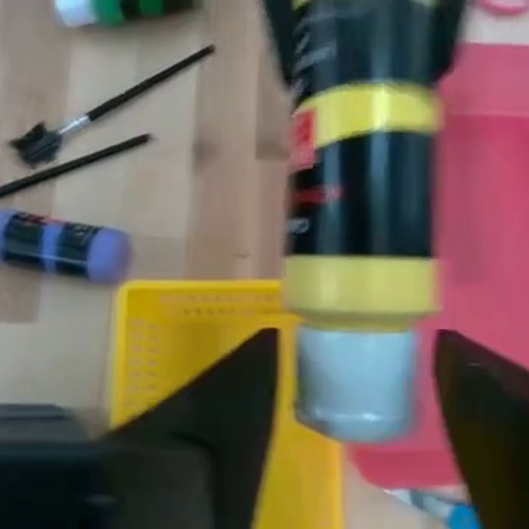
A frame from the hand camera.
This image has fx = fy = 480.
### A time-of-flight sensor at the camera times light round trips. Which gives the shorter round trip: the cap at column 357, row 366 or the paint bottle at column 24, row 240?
the cap

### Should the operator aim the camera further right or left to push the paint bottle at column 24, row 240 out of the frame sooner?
right

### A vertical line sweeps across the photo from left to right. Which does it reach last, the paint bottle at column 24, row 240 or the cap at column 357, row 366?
the cap

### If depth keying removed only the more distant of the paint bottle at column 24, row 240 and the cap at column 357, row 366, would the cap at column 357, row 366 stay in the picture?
yes

